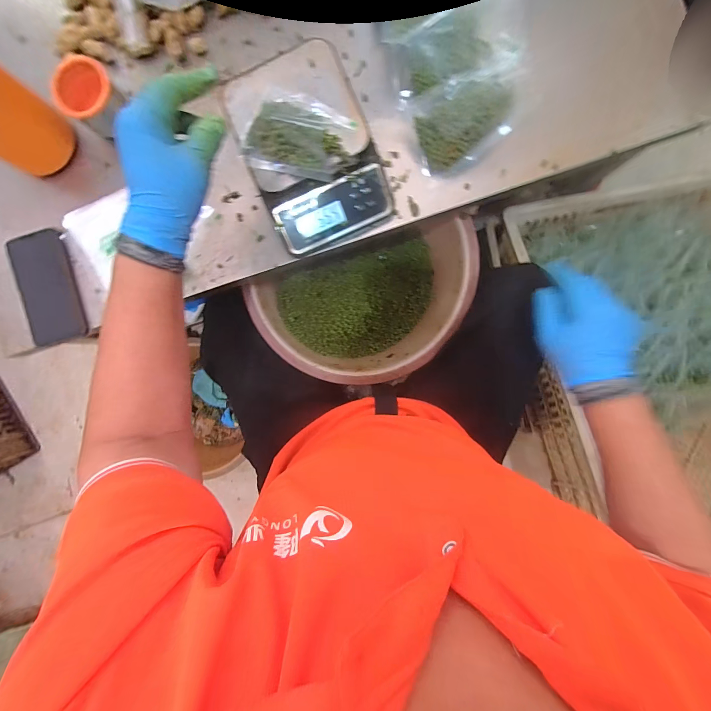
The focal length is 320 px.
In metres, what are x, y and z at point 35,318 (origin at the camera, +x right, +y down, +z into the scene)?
(-0.455, -0.053, 0.453)

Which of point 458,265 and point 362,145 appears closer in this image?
point 362,145

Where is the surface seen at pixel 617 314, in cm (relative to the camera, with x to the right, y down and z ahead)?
(25.9, -4.1, 31.5)

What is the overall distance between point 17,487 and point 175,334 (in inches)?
50.25

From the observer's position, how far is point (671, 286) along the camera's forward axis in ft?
1.815

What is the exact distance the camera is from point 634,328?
1.017ft

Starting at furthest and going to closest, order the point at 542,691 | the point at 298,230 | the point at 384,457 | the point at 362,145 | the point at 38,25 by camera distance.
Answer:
1. the point at 38,25
2. the point at 298,230
3. the point at 362,145
4. the point at 384,457
5. the point at 542,691

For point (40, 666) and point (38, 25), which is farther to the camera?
point (38, 25)

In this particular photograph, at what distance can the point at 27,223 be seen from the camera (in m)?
0.465

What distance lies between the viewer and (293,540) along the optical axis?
7.89 inches

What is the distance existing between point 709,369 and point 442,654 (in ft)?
2.169

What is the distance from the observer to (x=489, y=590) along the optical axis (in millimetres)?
174

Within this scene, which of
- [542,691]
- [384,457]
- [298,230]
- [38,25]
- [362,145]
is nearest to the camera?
[542,691]

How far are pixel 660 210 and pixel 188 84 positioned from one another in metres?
0.779

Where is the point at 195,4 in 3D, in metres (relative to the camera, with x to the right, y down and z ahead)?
(-0.212, -0.464, 0.422)

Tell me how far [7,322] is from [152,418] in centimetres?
35.2

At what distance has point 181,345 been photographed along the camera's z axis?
12.33 inches

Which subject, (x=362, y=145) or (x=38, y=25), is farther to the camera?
(x=38, y=25)

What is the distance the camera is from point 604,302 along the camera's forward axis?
320 millimetres

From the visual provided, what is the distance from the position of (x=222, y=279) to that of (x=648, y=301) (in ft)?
2.279

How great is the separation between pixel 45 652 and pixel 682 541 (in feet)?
1.479

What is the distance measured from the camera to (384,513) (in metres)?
0.221

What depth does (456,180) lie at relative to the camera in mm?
413
